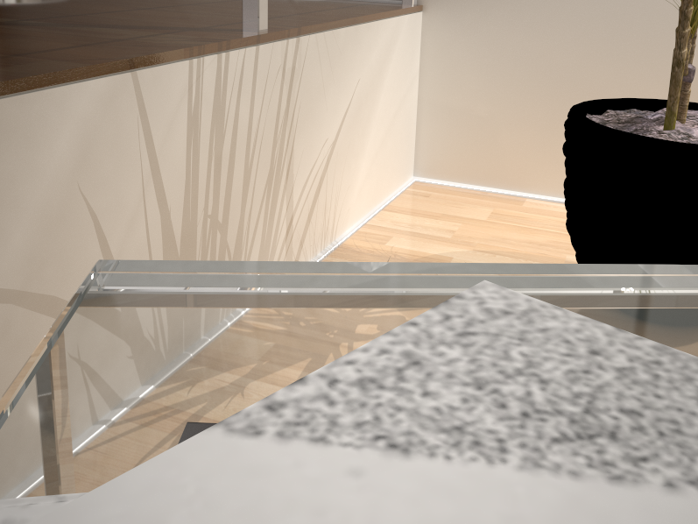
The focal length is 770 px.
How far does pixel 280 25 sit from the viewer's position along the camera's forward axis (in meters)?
1.25

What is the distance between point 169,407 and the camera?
1.10 ft

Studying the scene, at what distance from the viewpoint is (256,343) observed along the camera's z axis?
384mm

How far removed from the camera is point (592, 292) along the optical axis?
1.47 feet

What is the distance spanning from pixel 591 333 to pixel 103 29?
108 cm

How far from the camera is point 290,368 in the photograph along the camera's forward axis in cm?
36

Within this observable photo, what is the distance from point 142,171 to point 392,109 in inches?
36.0

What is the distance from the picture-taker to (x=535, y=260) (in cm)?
152

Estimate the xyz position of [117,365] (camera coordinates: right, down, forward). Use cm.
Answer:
(-10, 5, 36)

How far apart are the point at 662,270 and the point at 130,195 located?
0.65 metres

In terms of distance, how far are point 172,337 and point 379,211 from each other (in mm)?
1387

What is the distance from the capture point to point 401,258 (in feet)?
4.96

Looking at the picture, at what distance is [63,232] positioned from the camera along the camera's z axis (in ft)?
2.74

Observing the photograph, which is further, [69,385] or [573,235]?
[573,235]

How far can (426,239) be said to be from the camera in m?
1.61

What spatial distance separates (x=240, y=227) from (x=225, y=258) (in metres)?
0.06

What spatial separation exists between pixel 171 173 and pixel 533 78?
108 centimetres

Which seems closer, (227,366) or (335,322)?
(227,366)

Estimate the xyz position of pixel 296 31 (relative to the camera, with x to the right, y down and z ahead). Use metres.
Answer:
(-0.09, -0.38, 1.23)

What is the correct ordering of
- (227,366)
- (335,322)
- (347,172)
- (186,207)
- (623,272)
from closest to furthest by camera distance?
(227,366)
(335,322)
(623,272)
(186,207)
(347,172)

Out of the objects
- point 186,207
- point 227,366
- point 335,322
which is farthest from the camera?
point 186,207

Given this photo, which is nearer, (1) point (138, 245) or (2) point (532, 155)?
(1) point (138, 245)

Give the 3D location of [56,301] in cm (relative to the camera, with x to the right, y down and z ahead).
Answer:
(-31, 4, 85)
